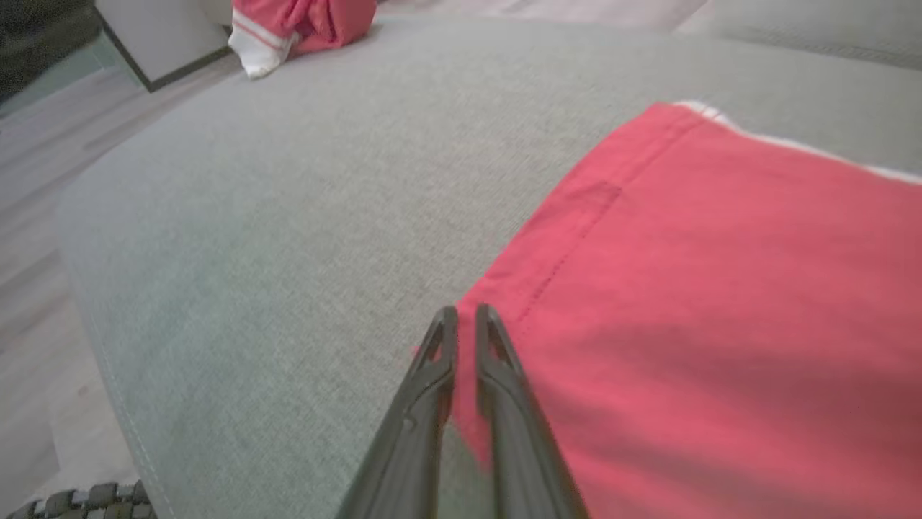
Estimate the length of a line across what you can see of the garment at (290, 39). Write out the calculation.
Actual size: about 13.2 cm
Edge pixels: (230, 39), (356, 39)
Size in pixels = 356 - 230 = 126 px
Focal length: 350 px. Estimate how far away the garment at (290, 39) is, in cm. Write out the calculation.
Depth = focal length * actual size / size in pixels = 350 * 13.2 / 126 = 36.7 cm
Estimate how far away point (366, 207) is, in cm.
19.0
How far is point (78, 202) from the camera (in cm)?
30.2
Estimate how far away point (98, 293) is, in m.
0.222
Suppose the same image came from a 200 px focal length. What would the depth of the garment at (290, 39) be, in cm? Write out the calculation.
Depth = focal length * actual size / size in pixels = 200 * 13.2 / 126 = 21.0 cm
